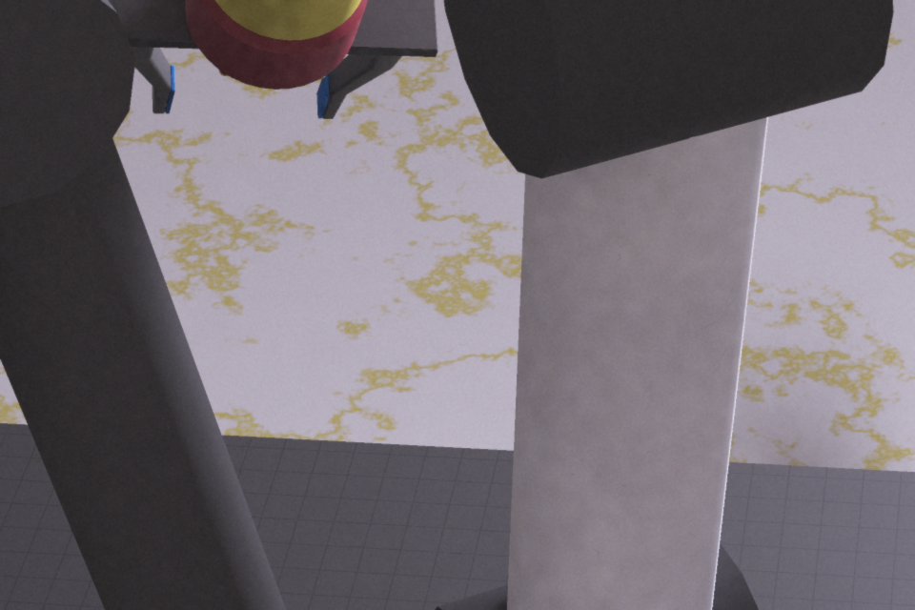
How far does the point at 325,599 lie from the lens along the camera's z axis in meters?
1.300

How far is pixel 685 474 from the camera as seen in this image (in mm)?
897

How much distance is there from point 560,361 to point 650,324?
3.3 cm

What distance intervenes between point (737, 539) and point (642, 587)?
394 millimetres

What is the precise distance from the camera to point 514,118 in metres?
0.798

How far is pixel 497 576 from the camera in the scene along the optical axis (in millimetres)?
1305

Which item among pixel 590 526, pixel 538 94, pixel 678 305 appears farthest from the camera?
pixel 590 526

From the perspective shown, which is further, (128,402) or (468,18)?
(128,402)

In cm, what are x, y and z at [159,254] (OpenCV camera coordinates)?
(-28.4, -4.8, 311.6)

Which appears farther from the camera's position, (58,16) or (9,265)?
(9,265)

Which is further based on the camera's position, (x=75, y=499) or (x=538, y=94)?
(x=75, y=499)

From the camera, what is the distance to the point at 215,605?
3.112 feet

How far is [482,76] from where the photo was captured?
0.813m

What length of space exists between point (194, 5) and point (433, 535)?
0.273m

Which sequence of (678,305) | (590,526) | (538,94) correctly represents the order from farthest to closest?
1. (590,526)
2. (678,305)
3. (538,94)

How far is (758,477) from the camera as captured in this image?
4.417ft

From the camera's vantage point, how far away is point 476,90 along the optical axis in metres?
0.821

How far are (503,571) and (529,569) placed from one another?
367 millimetres

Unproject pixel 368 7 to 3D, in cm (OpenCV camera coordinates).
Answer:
(-3.3, -10.9, 120.0)

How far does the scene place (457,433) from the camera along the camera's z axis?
2.866m

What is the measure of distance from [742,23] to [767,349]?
218.2 centimetres

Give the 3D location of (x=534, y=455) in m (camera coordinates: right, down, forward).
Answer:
(0.021, 0.042, 0.905)

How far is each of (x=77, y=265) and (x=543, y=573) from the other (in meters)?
0.168
